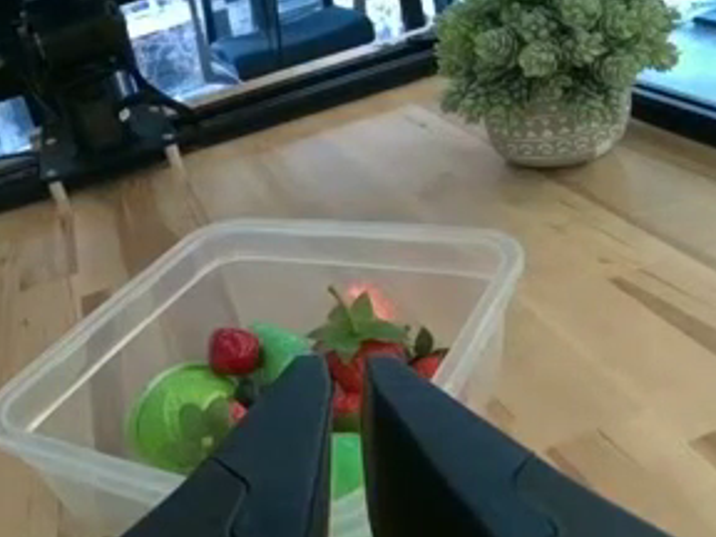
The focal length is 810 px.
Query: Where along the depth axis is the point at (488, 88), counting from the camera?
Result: 21.2 inches
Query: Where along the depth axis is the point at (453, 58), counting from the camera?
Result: 21.4 inches
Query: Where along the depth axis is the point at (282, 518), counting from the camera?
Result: 2.5 inches
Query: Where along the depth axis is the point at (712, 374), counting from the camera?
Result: 14.2 inches
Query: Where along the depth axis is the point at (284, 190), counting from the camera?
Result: 24.9 inches
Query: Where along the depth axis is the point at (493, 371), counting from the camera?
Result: 14.6 inches
